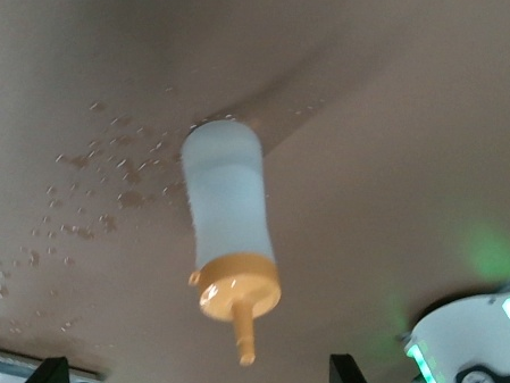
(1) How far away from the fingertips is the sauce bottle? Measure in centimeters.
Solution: 15.2
